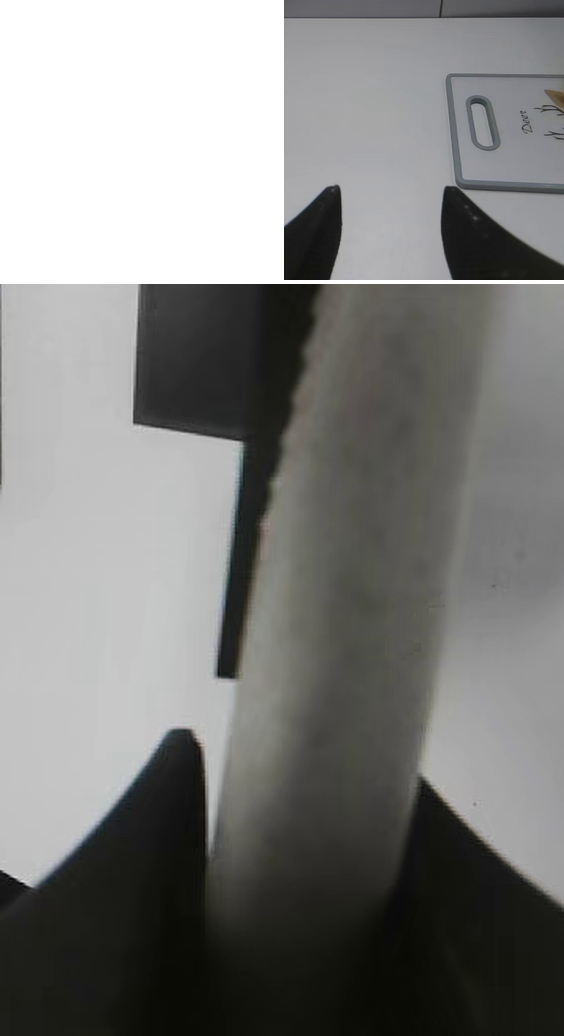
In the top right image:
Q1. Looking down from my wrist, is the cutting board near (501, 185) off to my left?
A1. no

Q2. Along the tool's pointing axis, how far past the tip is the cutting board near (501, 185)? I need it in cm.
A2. 22.2

